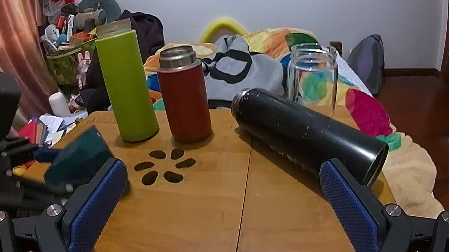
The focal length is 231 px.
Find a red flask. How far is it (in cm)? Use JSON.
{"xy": [184, 96], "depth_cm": 28.9}
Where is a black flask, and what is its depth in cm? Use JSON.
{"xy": [309, 133], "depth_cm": 21.2}
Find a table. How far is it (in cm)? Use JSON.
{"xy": [227, 222], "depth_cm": 19.0}
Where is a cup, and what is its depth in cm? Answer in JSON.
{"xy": [80, 163], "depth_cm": 19.4}
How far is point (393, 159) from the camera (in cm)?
34.3
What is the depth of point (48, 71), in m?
1.618
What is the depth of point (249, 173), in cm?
24.9
